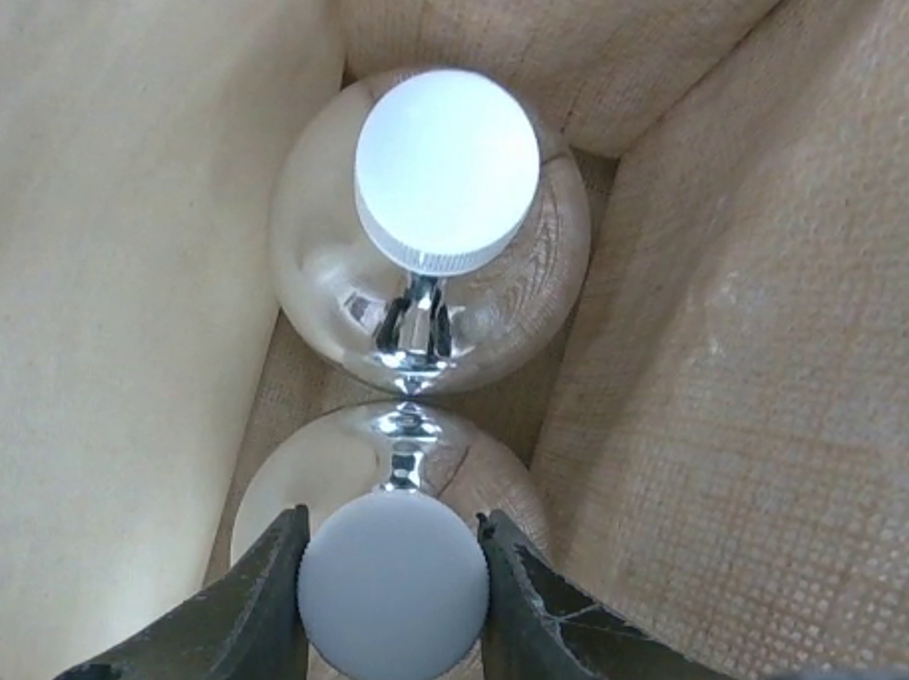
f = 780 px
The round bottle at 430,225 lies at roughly 4.8 inches from the camera.
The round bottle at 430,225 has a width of 2.9 inches.
